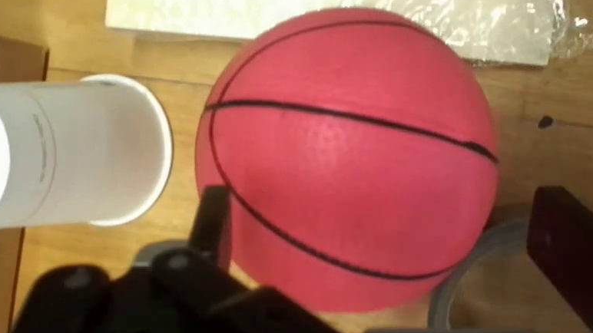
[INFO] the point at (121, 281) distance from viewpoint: 5 in
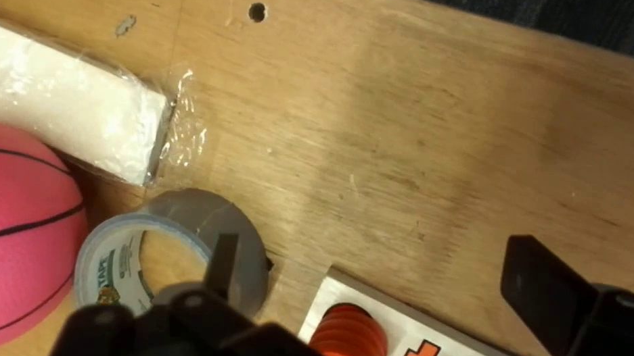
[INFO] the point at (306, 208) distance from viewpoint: 10 in
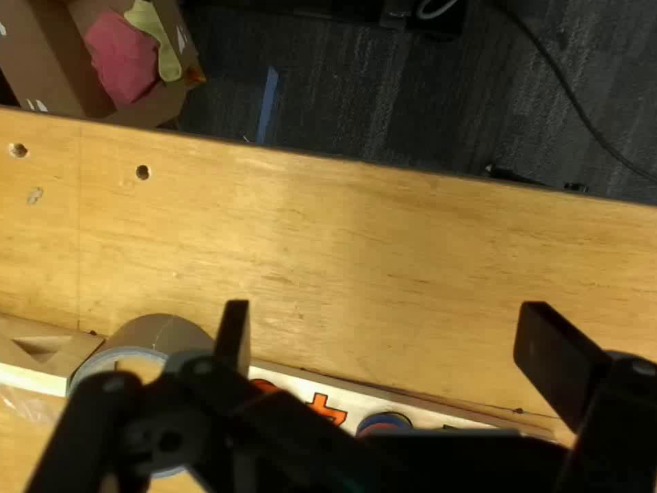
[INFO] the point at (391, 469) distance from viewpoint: 3 in
